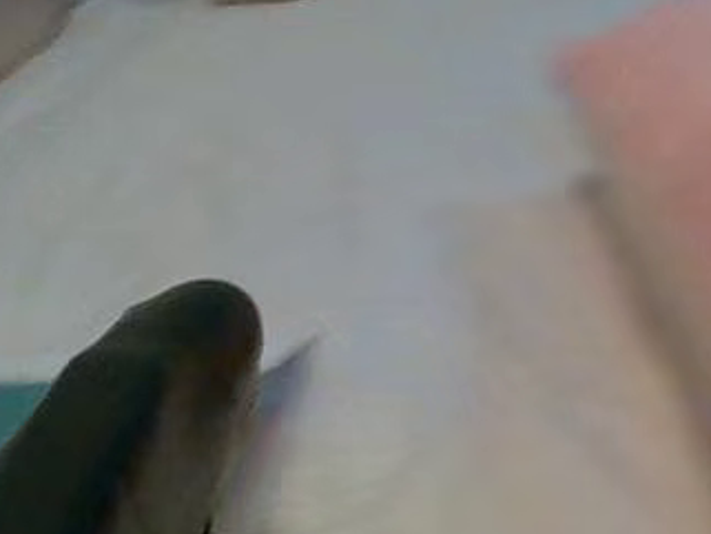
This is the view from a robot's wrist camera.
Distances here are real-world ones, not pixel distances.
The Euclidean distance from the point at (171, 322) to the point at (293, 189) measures 50.9 cm.
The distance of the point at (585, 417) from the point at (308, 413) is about 11.4 cm.
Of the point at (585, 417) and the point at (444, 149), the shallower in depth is the point at (585, 417).
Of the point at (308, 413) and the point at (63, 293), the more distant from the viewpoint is the point at (63, 293).
